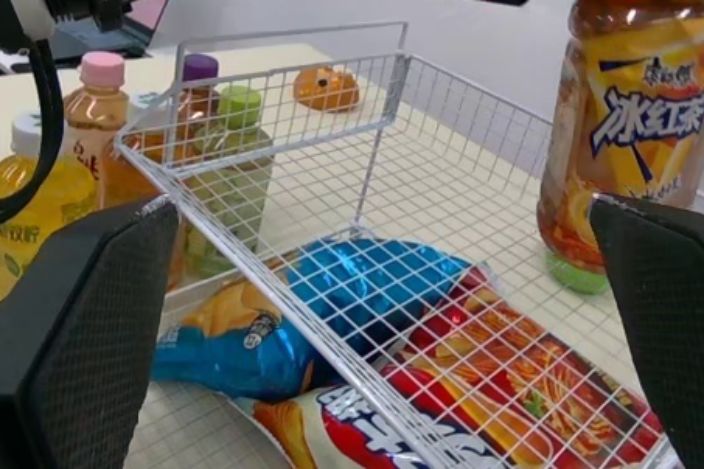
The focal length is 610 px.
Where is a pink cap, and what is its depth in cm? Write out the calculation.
Pixel: (101, 72)
Edge pixels: (80, 70), (125, 70)
Size in the image = 125 − 80 = 45 px
Physical size ≈ 2.9 cm
Depth = focal length × physical size / size in the image = 610 × 2.9 / 45 = 39.3 cm
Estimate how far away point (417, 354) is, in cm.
33.4
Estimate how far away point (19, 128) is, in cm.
31.4
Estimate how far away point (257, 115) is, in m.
0.42
